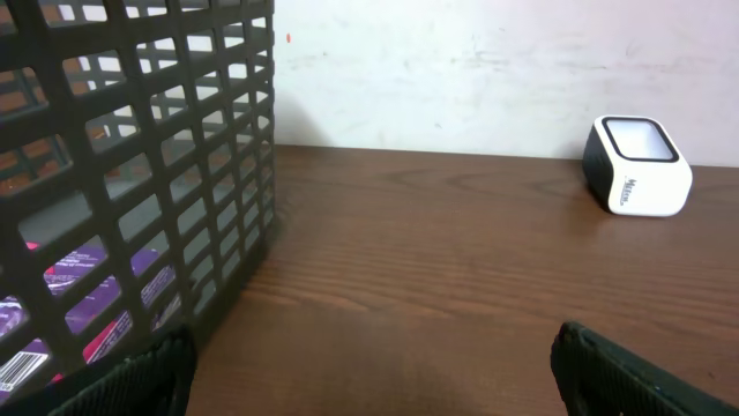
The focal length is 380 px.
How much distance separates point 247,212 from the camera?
0.311m

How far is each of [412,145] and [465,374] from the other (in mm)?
400

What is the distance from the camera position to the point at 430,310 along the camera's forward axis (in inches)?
12.75

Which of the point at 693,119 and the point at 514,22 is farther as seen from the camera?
the point at 693,119

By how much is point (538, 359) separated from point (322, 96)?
0.457m

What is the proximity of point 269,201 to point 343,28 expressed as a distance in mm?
309

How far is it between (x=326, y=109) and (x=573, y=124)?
0.377 m

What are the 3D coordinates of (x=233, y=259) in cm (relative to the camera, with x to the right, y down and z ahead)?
(-11.3, 4.1, 30.5)

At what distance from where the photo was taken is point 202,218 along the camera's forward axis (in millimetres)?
239

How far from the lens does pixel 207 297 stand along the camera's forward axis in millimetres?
267

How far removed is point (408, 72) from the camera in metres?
0.544

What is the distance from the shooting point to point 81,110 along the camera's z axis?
0.137 metres

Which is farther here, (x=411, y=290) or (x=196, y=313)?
(x=411, y=290)

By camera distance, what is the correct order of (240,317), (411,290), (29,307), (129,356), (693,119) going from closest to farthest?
1. (129,356)
2. (29,307)
3. (240,317)
4. (411,290)
5. (693,119)

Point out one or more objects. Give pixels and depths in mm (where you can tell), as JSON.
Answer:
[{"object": "barcode", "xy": [14, 369]}, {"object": "pale wall", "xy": [462, 58], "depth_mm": 528}]

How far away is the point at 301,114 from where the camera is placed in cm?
59.3

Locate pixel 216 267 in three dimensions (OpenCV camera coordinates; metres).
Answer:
(-0.113, 0.042, 0.269)

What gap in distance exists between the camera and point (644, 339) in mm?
297
